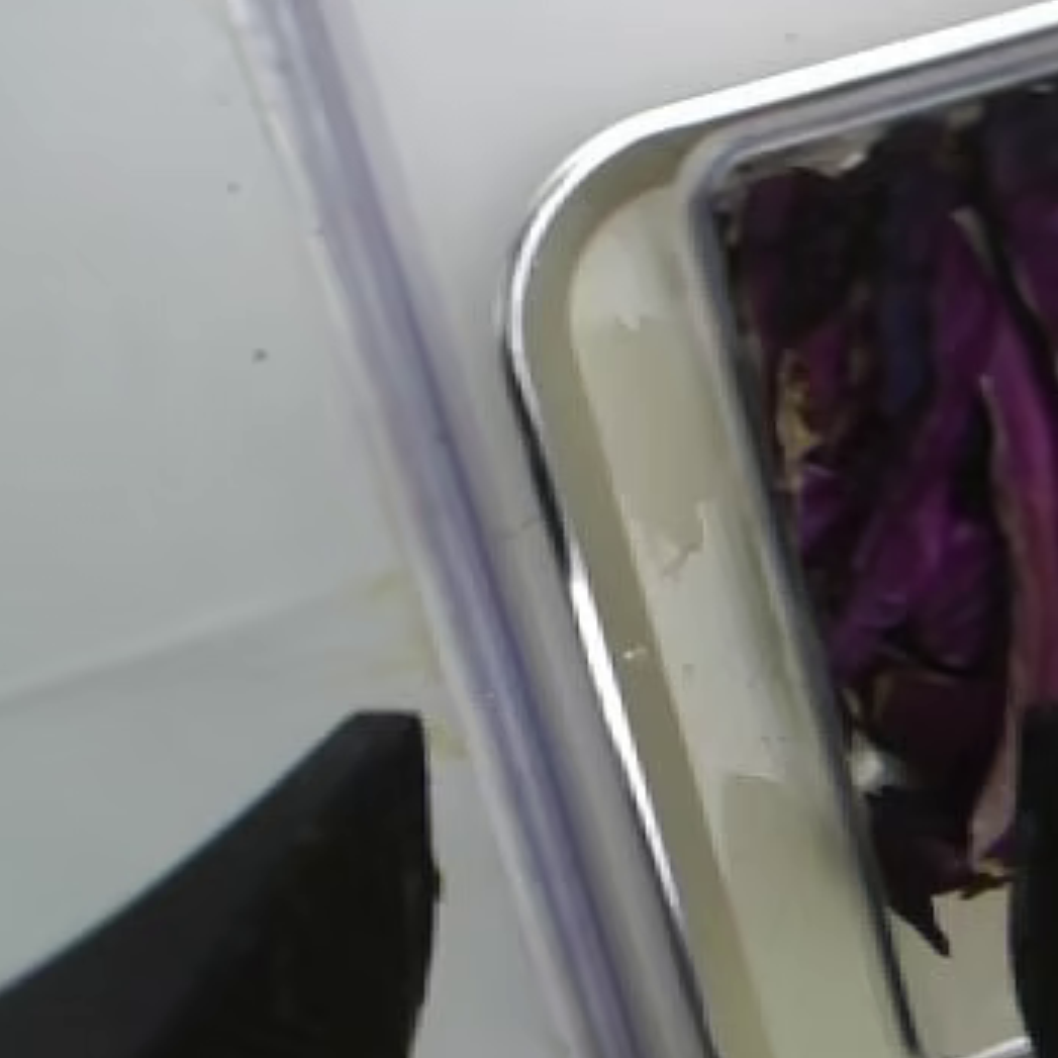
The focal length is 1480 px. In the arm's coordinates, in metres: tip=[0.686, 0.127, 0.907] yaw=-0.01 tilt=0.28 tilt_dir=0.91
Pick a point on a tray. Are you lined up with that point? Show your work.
Tray: at (695, 626)
Spot straight below the gripper: (589, 545)
Error right in the image ≈ 0.017 m
Error up in the image ≈ -0.014 m
Image right, in the arm's axes = (cos(yaw), sin(yaw)) = (cos(-0.01), sin(-0.01)) = (1.000, -0.010)
Image up, in the arm's axes = (-sin(yaw), cos(yaw)) = (0.010, 1.000)
Move = error right · image right + error up · image up = 0.017 · (1.000, -0.010) + (-0.014) · (0.010, 1.000) = (0.017, -0.014) m
Target = tip + move = (0.686, 0.127) + (0.017, -0.014) = (0.703, 0.113) m
Distance to move = √(0.017² + (-0.014)²) = 0.022 m
Lined up (within 0.02 m)? 0.022 ≥ 0.02, so no
